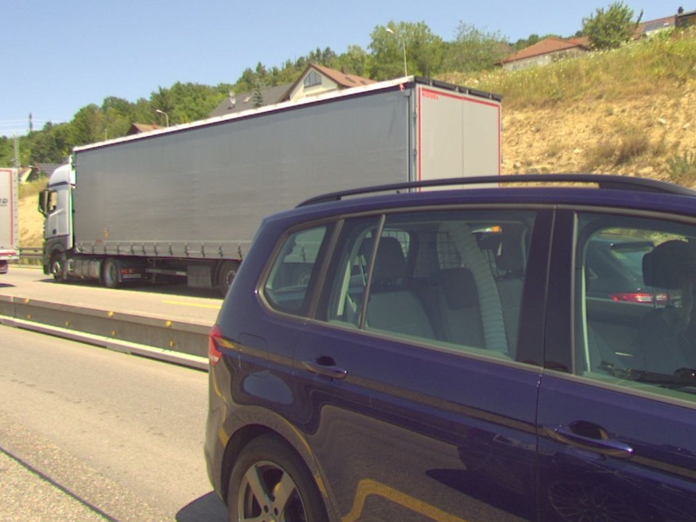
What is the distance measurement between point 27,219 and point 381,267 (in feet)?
61.2

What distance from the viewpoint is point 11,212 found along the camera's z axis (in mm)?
20078

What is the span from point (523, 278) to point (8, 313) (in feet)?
36.7

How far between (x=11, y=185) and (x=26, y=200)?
0.58m

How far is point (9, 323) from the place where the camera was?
1177 cm

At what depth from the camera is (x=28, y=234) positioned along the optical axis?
2053 cm

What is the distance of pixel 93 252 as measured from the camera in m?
19.9

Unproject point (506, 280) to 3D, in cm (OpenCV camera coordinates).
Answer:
(77, 9, 317)

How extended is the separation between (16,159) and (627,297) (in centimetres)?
2035

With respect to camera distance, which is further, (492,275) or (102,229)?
(102,229)

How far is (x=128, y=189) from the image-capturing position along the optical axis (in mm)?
18465

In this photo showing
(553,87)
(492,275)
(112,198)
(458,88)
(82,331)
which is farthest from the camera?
(553,87)

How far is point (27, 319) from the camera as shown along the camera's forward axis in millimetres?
11424

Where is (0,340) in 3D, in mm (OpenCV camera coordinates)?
(-5043, 1112, 10661)

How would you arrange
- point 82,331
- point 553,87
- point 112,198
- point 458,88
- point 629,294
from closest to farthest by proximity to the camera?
point 629,294
point 82,331
point 458,88
point 112,198
point 553,87

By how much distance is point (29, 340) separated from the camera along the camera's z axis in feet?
35.0

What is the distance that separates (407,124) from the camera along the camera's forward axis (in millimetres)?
11089

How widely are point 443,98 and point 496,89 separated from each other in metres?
1.47

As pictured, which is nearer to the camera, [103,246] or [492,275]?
[492,275]

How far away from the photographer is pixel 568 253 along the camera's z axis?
1.97 metres

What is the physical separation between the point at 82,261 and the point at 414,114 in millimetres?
13813

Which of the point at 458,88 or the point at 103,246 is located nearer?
the point at 458,88

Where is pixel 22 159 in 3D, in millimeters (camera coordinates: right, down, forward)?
(-9094, -2822, 20103)
